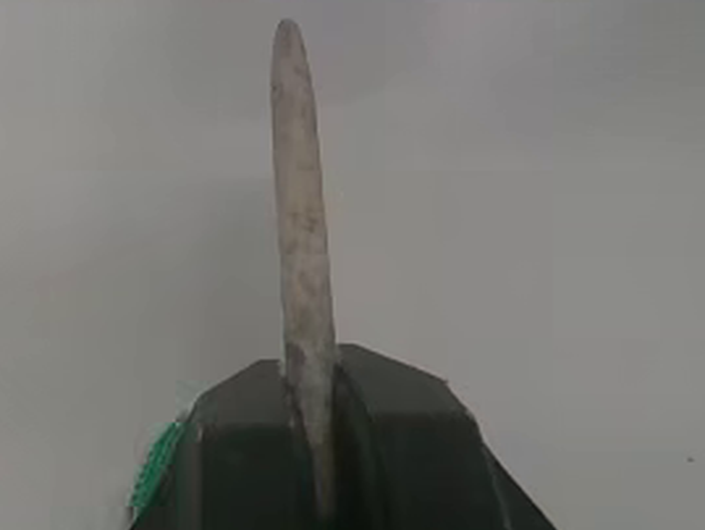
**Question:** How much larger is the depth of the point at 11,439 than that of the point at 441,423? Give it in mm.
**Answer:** 41 millimetres.

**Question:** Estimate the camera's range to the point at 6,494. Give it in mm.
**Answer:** 115 millimetres.

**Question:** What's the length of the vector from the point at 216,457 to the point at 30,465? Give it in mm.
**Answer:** 53 millimetres.

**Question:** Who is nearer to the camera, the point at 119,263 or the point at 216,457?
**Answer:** The point at 216,457.

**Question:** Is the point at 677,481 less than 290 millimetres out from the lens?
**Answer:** Yes.

